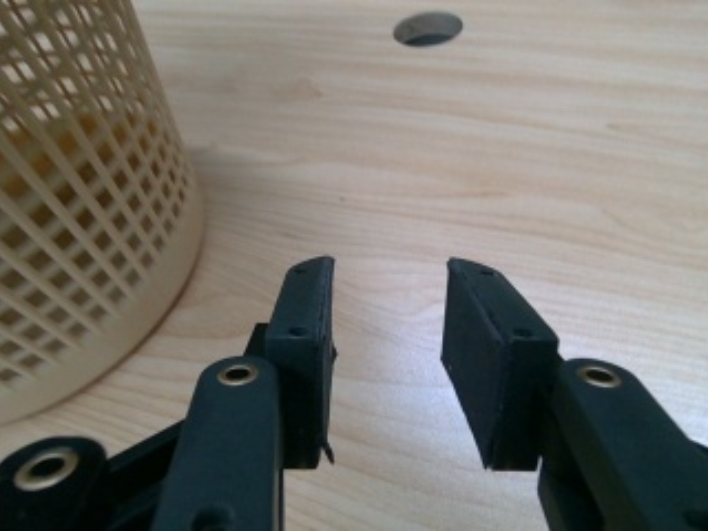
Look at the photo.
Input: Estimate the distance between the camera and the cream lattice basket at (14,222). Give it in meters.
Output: about 0.147 metres
